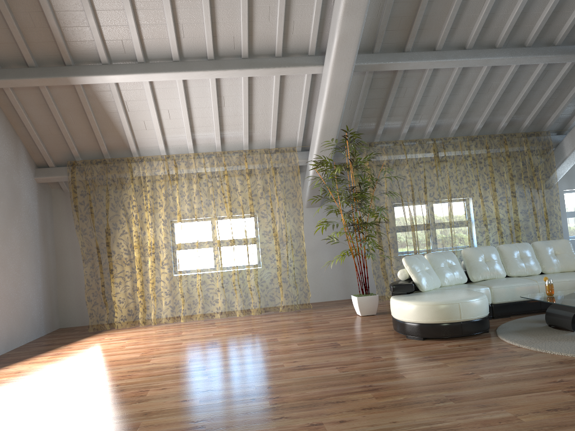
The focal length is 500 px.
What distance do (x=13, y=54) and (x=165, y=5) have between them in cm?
197

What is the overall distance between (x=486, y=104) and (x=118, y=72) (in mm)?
5462

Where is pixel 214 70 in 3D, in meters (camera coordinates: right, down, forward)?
(-0.91, -1.79, 6.16)

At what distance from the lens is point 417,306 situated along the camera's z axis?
479 centimetres

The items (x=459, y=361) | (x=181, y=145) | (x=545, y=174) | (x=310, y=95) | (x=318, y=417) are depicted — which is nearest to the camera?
(x=318, y=417)

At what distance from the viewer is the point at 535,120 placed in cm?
834

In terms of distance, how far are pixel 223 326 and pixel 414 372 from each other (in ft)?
11.8

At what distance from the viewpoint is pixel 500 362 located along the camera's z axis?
3775mm

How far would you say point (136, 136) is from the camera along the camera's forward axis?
7398 mm

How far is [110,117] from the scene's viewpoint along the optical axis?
6986 millimetres

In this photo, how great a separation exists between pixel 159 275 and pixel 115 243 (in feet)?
6.09

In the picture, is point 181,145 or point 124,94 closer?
point 124,94

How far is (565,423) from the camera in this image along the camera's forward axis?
2.53 meters

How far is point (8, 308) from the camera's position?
6.32 m

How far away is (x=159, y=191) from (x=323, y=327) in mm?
10688

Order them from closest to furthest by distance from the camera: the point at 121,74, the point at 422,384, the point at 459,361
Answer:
1. the point at 422,384
2. the point at 459,361
3. the point at 121,74

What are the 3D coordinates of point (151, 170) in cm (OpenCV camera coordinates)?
(-424, -141, 1556)

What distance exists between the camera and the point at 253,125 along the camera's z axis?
7530mm

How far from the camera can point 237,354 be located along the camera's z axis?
4.86m

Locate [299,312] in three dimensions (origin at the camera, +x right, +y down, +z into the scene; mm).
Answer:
(181, 1463, 7477)

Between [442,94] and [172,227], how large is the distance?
962 centimetres

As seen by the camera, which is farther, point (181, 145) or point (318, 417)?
point (181, 145)

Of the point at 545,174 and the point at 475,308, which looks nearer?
the point at 475,308
